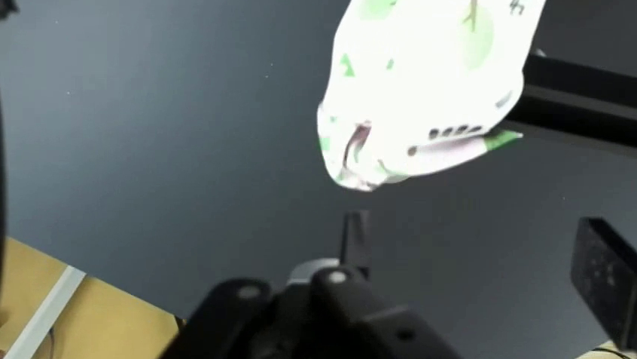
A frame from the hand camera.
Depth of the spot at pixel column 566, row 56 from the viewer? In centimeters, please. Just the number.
39.6

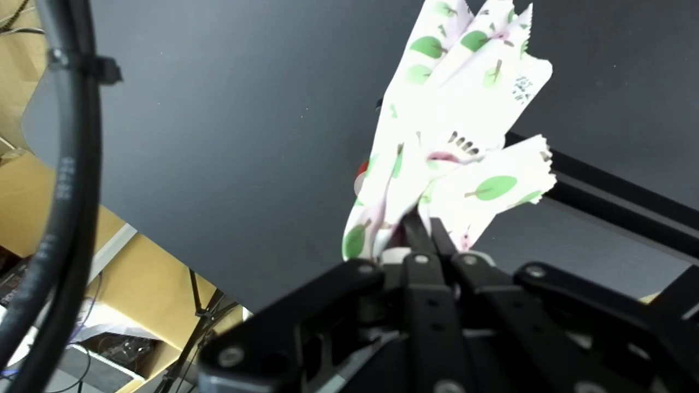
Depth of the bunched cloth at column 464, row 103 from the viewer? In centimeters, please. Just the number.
16.9

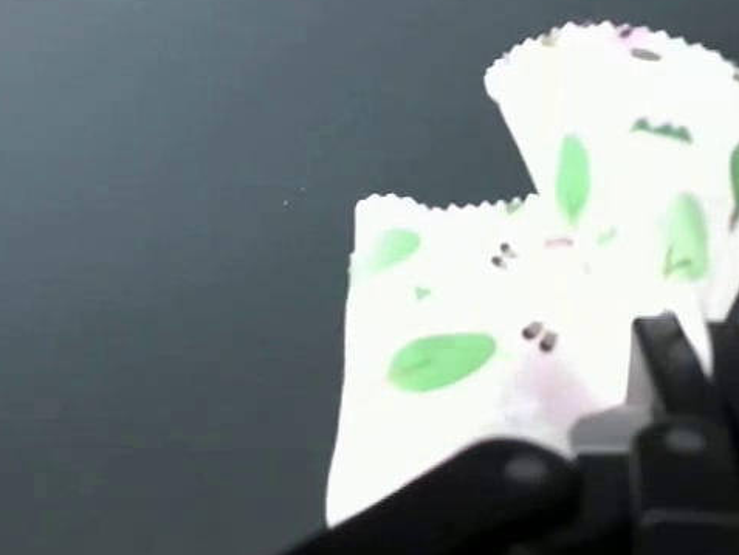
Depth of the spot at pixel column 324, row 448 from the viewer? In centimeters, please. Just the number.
56.6

